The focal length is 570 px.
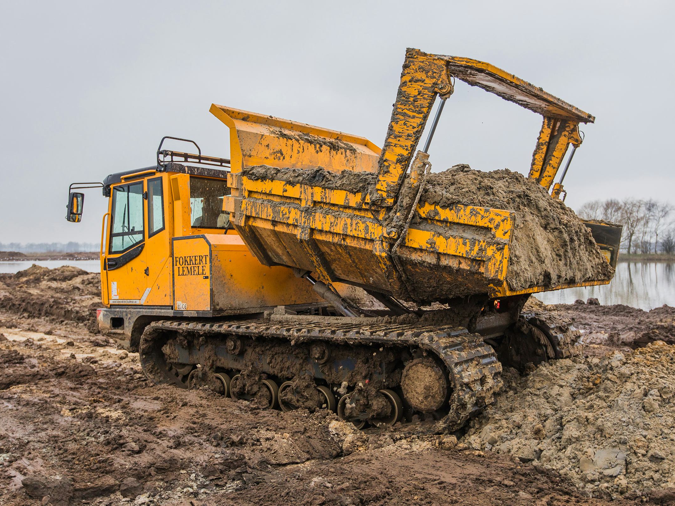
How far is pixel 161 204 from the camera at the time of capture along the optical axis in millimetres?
6628

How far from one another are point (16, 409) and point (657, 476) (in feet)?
17.4

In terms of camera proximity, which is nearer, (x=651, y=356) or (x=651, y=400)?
(x=651, y=400)

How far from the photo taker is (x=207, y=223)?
22.5 ft

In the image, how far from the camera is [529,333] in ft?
20.1

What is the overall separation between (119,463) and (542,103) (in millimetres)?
4594

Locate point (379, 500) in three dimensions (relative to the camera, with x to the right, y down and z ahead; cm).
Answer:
(26, 150, 345)

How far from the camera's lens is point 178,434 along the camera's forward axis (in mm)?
4788

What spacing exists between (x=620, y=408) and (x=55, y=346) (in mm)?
8924

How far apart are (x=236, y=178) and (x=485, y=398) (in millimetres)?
3283

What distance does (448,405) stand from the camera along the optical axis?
4.61 meters

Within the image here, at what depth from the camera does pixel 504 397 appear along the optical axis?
191 inches

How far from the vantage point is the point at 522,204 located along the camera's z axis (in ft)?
15.0

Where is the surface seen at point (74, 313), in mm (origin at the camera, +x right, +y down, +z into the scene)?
(-6054, 1403, 13264)

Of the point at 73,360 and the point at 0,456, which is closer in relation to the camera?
the point at 0,456

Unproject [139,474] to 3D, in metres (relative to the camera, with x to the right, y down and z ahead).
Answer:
(-1.36, 1.52, 3.94)

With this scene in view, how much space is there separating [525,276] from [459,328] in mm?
897

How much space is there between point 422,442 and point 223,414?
6.63 ft

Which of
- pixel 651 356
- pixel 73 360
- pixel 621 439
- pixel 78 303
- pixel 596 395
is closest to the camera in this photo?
pixel 621 439

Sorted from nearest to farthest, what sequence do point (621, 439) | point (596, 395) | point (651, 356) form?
point (621, 439) < point (596, 395) < point (651, 356)

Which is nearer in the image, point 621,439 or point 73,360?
point 621,439

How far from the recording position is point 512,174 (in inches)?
198

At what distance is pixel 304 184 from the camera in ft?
17.2
